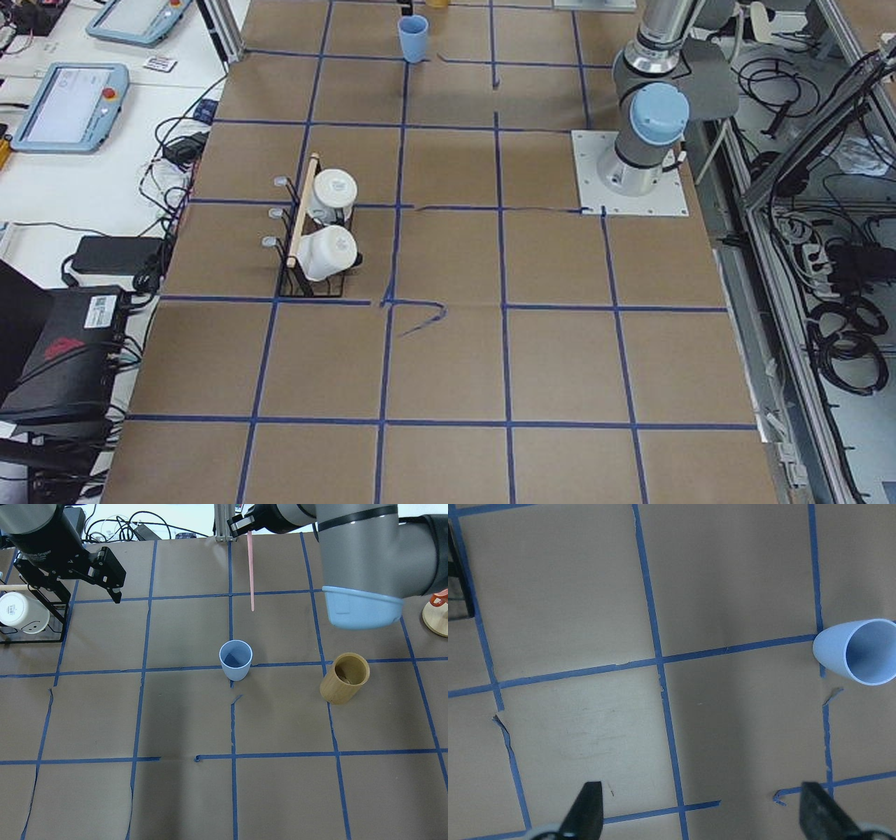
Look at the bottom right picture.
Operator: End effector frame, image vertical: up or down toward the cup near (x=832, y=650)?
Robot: up
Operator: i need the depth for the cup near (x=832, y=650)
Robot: 407 millimeters
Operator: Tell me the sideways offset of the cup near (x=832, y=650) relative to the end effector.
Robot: 185 millimeters right
